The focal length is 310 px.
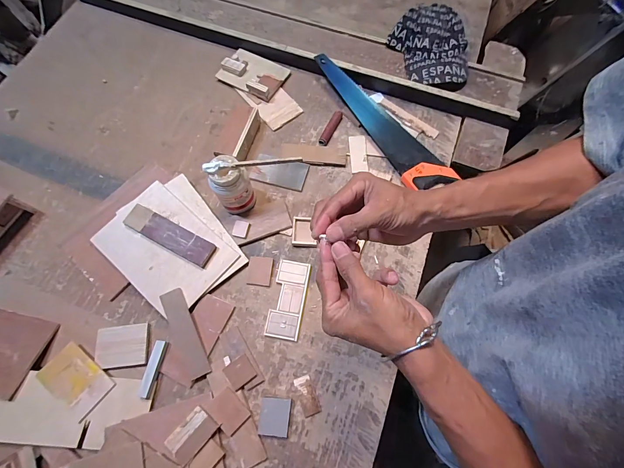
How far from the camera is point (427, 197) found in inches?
12.99

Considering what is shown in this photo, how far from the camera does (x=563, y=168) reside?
33.0 centimetres

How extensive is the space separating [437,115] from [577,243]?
646 mm

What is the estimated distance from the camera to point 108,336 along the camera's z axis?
0.612 meters

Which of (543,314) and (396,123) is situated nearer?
(543,314)

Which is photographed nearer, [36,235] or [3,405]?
[3,405]

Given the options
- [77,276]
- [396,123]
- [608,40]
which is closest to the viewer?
[77,276]

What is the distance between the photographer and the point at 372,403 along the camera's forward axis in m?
0.563

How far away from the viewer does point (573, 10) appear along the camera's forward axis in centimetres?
124.7

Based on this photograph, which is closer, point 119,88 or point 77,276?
point 77,276

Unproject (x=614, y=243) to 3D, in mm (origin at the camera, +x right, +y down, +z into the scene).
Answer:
(209, 7, 212)

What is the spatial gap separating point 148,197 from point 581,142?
29.45 inches

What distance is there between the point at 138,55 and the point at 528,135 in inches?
60.44

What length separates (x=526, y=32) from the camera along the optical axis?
1.341 meters

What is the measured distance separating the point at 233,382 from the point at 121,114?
29.65 inches

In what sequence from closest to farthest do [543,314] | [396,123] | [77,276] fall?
[543,314]
[77,276]
[396,123]

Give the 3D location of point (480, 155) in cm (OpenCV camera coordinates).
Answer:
(41.4, -19.3, 75.5)

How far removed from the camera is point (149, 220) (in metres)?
0.656

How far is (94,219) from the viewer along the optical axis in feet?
2.327

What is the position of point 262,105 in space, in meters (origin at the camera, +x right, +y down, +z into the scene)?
(-0.130, -0.341, 0.813)

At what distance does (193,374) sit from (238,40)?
0.866 metres

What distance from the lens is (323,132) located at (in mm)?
767

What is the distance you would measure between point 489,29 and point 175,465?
5.276 feet
